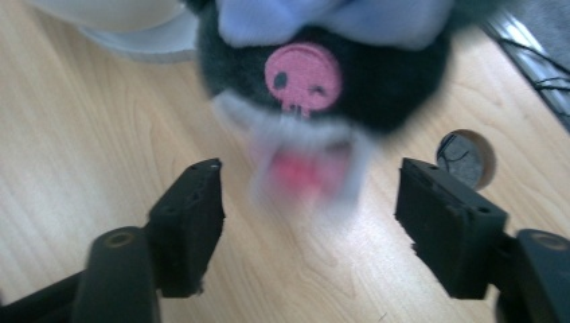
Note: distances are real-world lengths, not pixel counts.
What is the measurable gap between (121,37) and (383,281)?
0.260 metres

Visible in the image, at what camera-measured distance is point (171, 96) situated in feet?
0.712

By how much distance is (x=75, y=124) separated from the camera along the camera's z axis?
0.210 m

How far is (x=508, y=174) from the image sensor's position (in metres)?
0.227

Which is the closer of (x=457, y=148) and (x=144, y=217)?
(x=144, y=217)

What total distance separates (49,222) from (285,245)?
0.542ft

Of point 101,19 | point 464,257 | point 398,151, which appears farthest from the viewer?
point 398,151

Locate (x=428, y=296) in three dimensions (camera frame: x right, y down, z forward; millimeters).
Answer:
(105, 98, 210)

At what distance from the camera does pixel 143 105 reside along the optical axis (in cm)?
21.5

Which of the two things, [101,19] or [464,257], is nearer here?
[464,257]

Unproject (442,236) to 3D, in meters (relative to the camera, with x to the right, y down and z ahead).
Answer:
(0.043, 0.020, 0.078)

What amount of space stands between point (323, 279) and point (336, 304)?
2.0 centimetres

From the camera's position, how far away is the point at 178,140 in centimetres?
21.3

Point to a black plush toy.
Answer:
(323,74)

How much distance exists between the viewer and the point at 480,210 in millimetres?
70

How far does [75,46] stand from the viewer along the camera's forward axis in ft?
0.713

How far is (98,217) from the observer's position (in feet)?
0.666
